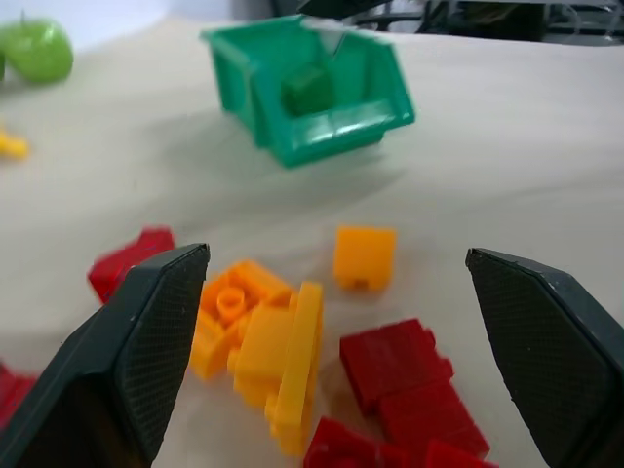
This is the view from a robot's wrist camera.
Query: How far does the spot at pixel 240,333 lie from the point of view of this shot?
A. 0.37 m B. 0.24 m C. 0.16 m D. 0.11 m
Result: C
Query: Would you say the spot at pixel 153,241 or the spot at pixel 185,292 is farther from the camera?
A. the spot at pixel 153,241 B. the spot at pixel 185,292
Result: A
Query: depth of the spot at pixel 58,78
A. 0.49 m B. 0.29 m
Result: A
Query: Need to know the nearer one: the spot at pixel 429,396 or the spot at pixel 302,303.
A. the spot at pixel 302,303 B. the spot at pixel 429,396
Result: B
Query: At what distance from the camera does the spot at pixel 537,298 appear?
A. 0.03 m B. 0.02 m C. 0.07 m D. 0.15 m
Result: C
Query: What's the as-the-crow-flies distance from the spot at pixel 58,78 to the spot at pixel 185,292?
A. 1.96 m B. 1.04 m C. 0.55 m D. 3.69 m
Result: C
